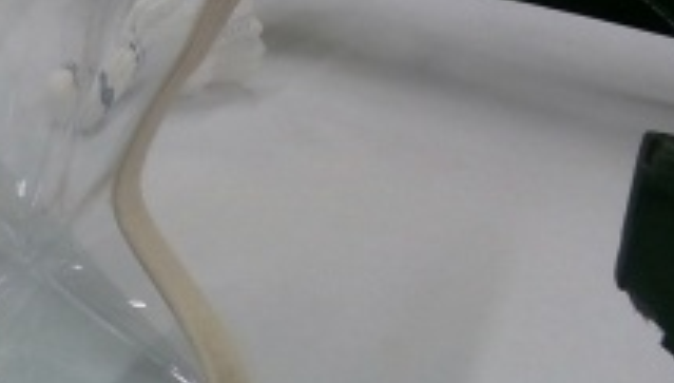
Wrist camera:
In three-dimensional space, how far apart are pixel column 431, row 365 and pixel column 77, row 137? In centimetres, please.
17.6 centimetres
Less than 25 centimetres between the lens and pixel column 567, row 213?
no
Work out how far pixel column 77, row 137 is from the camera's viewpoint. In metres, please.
0.290 metres
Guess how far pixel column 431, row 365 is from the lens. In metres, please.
0.216 metres
